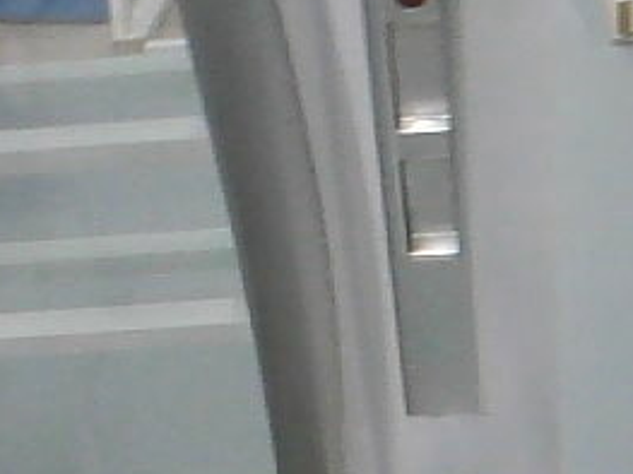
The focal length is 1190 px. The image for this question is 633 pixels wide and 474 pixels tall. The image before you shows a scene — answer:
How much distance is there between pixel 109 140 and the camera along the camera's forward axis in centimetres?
38.8

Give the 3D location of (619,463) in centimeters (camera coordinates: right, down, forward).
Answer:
(38.3, 28.6, 146.8)

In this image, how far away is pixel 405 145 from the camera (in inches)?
12.62

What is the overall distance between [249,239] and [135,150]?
0.141 metres

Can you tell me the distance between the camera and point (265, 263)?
0.840 ft

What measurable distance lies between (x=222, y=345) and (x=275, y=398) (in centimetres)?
10.2

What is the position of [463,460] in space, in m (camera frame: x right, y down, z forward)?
(0.042, 0.064, 0.336)

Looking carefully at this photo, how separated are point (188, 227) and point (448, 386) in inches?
3.91

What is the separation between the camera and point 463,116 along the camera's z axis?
30.4cm

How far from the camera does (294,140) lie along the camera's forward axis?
0.831 feet

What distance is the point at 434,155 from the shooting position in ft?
1.073

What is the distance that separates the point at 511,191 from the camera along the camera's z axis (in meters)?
0.305

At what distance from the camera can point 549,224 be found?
0.974ft

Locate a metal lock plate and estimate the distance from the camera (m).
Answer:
[429,203], 0.334 m
